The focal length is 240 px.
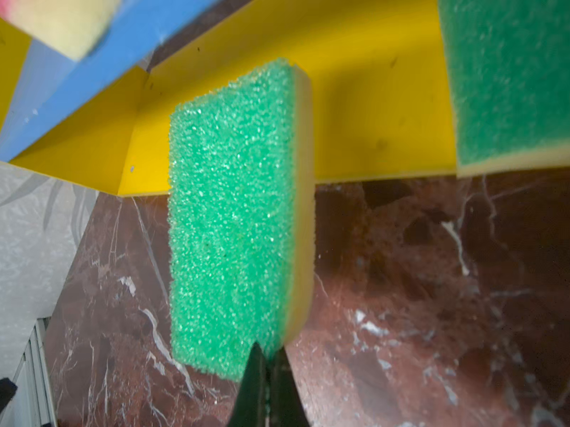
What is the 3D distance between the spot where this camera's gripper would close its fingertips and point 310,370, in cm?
8.3

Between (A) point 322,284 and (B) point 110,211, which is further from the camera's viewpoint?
(B) point 110,211

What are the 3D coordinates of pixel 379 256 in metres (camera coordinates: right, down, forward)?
(0.057, 0.025, 0.153)

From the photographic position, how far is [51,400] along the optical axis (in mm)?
347

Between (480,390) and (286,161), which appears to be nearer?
(286,161)

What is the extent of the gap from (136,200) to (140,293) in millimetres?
129

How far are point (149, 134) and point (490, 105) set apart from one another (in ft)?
1.19

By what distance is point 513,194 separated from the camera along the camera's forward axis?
12.9 centimetres

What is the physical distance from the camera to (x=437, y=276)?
0.448 ft

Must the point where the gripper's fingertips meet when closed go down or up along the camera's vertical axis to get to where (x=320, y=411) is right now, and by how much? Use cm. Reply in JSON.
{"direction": "down", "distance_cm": 6.4}

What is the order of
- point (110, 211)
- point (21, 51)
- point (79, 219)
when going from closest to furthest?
point (21, 51)
point (110, 211)
point (79, 219)

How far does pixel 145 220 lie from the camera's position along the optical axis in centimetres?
31.0

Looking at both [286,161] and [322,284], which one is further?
[322,284]

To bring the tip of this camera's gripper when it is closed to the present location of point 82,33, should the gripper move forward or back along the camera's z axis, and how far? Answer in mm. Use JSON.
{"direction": "back", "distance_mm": 21}

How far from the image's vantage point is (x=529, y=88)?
10.9 centimetres

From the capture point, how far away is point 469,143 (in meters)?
0.12

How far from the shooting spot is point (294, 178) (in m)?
0.10

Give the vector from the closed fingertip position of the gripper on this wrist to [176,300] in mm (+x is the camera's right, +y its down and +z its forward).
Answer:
(-48, -8, 28)

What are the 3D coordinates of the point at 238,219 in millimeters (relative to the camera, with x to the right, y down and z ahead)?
(-21, 3, 104)

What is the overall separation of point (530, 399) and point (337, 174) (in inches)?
5.23

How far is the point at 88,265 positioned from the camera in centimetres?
37.6

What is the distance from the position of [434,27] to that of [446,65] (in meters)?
0.04

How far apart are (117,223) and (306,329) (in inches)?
13.30

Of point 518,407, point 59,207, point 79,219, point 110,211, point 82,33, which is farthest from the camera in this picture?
point 79,219

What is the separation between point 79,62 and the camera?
0.09m

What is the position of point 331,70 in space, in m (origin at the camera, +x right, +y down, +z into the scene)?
(0.034, -0.101, 0.187)

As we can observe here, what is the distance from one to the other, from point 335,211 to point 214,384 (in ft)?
0.54
